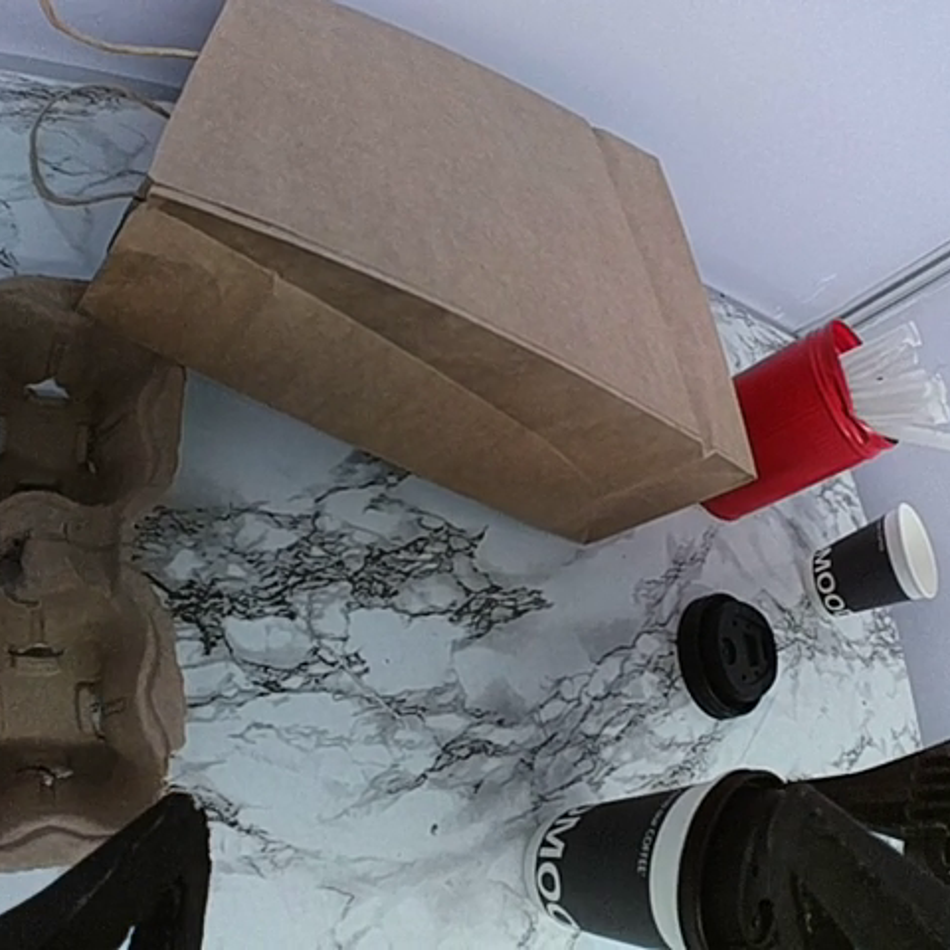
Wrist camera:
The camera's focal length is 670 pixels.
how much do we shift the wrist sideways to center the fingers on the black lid Right: 6.5 inches.
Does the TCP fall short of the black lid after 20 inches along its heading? No.
